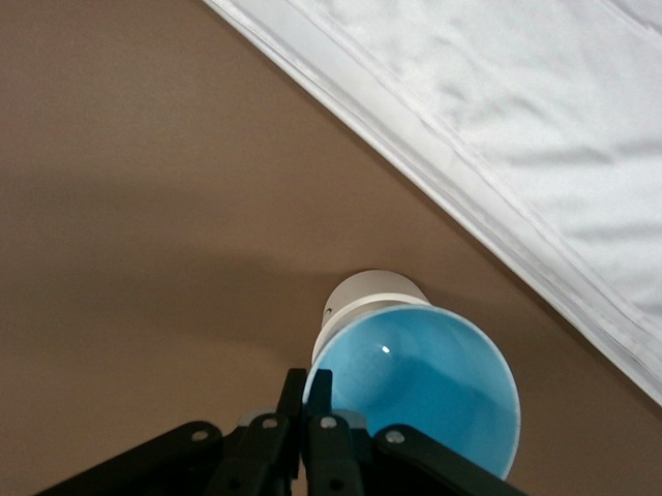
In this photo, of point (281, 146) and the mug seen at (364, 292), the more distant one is point (281, 146).
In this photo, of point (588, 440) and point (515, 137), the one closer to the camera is point (515, 137).
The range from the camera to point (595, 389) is 13.4 inches.
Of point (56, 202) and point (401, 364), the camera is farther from point (56, 202).
